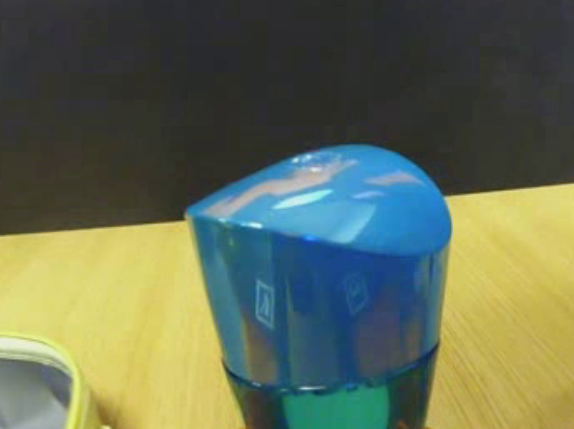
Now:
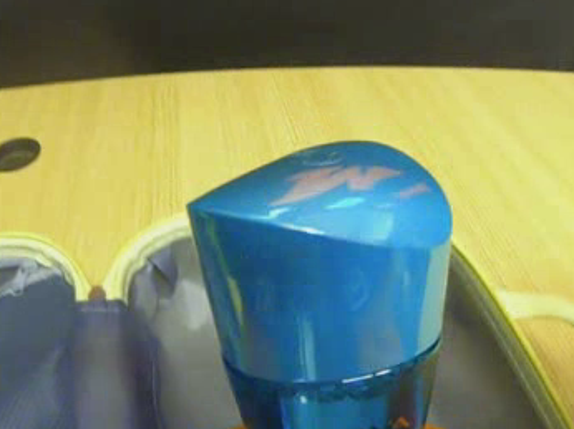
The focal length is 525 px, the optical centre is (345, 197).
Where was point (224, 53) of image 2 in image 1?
[66, 199]
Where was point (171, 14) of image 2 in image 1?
[9, 160]
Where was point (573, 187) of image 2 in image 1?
hidden
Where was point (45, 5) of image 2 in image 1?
out of view
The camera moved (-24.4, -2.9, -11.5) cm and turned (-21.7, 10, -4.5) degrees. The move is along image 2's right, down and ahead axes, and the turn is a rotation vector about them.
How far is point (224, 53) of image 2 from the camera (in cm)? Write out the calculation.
Match in image 1: (66, 199)
Lens distortion: too large to triangulate
Depth by eye: about 52.3 cm
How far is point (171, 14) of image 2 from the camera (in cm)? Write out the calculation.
Match in image 1: (9, 160)
Lens distortion: too large to triangulate
Depth by eye: about 46.4 cm
